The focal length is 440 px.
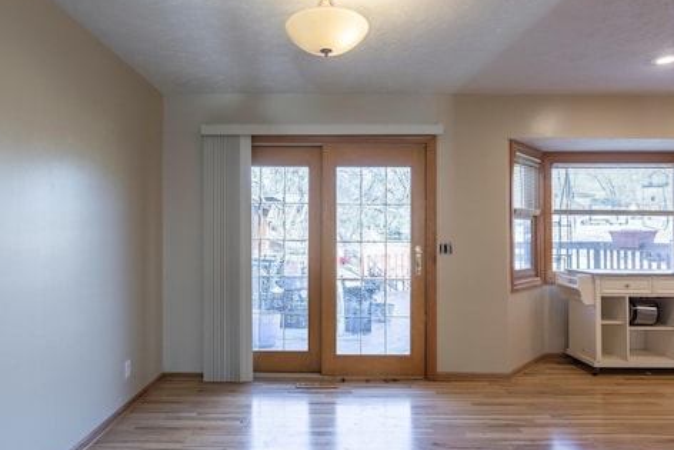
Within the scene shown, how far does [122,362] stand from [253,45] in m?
2.28

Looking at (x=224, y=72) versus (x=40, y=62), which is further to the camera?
(x=224, y=72)

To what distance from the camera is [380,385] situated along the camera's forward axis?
357cm

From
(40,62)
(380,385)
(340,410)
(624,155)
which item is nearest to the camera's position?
(40,62)

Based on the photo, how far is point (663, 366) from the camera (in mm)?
3835

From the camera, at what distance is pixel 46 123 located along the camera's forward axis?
217cm

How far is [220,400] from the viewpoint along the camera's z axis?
10.4ft

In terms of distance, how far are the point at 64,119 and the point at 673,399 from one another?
447 cm

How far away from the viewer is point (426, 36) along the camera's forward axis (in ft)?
8.75

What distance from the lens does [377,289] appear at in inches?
149

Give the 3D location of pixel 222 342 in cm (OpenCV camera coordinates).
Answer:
(-96, 98, 358)

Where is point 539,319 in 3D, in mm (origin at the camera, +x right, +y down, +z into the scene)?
(1932, 911, 4255)

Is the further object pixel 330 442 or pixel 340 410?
pixel 340 410

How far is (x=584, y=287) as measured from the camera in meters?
3.88

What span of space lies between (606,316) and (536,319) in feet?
1.94

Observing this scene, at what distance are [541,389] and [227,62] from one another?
3.42 metres

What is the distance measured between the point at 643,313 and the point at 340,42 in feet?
12.0

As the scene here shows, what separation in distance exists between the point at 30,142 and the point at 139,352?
5.82 ft

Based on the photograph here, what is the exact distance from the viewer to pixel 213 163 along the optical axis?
3616mm

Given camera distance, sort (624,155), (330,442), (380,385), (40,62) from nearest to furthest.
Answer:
(40,62)
(330,442)
(380,385)
(624,155)

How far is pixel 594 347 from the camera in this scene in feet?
12.7

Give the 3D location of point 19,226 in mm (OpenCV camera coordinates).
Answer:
(-1453, 8, 1948)
